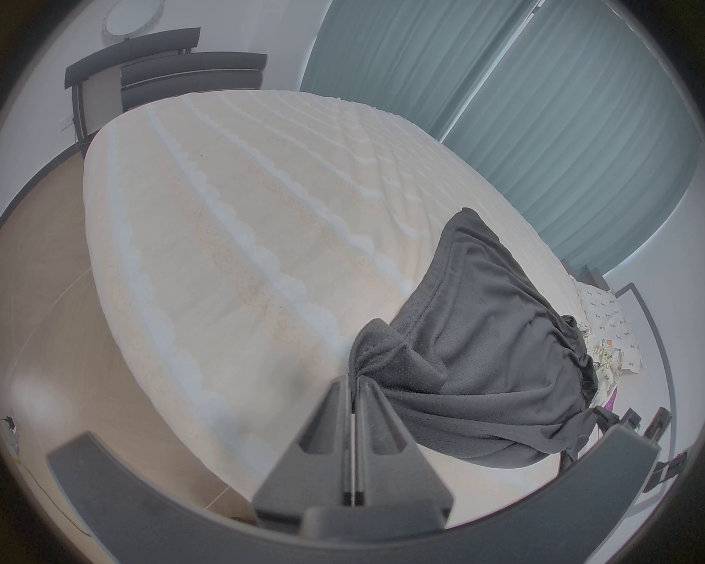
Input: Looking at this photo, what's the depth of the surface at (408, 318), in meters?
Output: roughly 0.135 meters
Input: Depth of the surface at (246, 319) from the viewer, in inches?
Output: roughly 3.9 inches
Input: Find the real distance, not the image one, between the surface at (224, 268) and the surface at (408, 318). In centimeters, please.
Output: roughly 13.0 centimeters
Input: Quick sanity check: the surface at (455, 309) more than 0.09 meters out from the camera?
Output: yes
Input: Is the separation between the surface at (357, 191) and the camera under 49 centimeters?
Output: yes
